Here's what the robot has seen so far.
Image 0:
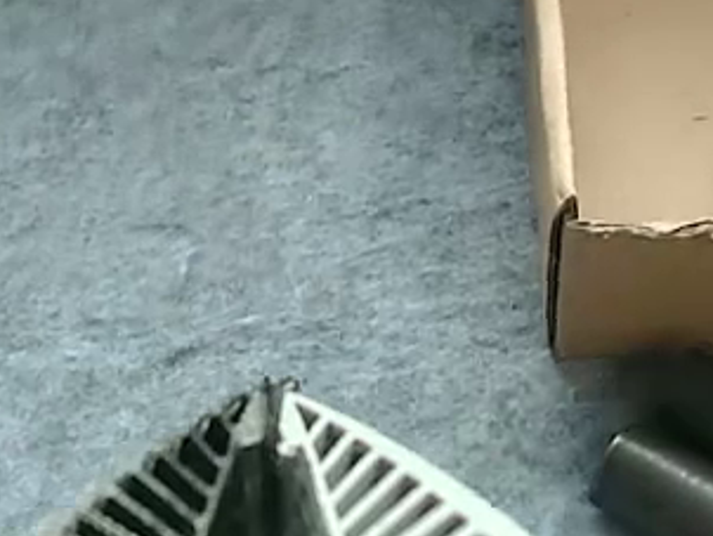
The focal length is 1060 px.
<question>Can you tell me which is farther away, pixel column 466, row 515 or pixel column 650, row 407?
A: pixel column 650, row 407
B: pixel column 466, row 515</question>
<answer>A</answer>
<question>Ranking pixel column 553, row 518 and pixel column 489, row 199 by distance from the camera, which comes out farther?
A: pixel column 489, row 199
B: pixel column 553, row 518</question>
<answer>A</answer>
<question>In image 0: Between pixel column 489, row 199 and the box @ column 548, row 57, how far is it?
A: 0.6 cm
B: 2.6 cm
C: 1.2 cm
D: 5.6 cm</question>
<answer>D</answer>
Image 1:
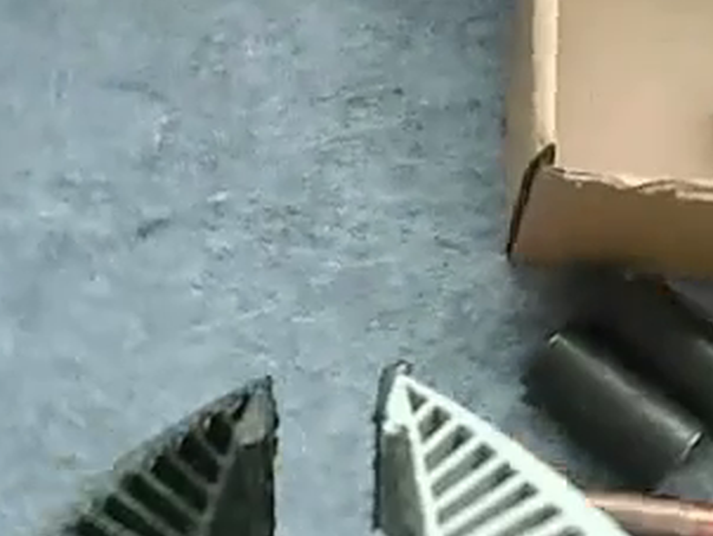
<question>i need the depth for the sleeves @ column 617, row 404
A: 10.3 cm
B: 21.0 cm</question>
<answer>B</answer>
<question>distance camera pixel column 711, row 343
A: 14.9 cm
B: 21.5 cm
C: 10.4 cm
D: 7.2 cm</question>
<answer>B</answer>
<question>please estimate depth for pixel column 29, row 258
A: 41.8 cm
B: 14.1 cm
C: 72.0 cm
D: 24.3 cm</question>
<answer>D</answer>
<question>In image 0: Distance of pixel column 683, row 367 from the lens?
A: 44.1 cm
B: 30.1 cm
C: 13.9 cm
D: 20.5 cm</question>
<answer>D</answer>
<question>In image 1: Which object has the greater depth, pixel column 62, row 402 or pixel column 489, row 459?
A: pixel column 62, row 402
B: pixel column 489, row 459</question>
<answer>A</answer>
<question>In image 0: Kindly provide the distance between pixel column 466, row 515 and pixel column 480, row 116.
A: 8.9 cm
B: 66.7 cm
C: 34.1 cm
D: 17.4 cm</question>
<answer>D</answer>
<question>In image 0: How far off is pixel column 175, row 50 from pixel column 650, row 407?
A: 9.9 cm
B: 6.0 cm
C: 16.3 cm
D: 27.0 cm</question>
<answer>C</answer>
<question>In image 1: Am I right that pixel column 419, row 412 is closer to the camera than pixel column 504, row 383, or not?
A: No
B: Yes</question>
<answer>B</answer>
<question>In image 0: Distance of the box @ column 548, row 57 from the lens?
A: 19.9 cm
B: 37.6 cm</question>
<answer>A</answer>
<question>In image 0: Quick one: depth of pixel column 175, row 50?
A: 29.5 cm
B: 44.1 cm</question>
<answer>A</answer>
